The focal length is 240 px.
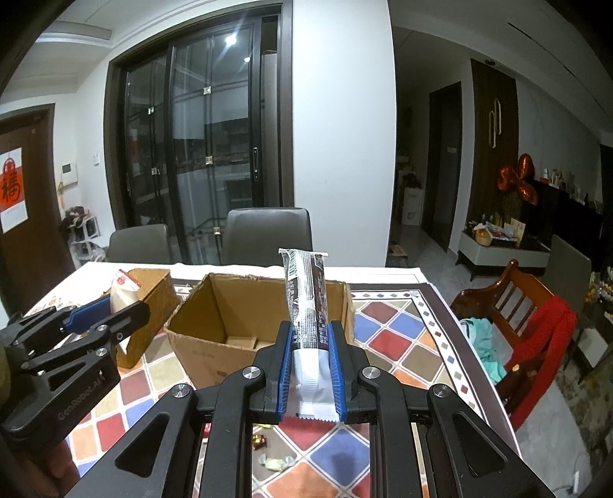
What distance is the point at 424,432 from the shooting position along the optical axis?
0.201 ft

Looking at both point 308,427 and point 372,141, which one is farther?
point 372,141

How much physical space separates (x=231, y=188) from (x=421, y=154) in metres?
2.98

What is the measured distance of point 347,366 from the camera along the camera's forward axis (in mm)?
85

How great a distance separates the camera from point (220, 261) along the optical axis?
1765 millimetres

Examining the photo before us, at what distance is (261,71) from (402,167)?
2982 millimetres

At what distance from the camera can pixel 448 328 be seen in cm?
45.0

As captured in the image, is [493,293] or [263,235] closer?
[493,293]

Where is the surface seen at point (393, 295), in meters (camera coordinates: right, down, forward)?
(0.216, 0.081, 0.584)

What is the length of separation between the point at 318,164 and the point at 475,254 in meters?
1.71

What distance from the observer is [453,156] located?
2.23 metres

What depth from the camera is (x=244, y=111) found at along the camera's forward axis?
1.23 meters

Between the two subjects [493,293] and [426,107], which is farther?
[426,107]

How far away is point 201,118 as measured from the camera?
4.117ft

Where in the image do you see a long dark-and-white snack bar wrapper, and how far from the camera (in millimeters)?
(306, 298), 127 millimeters

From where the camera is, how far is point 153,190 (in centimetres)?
153.4

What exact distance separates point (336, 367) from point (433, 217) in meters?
3.47

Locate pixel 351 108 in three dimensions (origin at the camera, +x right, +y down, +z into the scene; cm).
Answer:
(23.7, -87.6, 111.2)
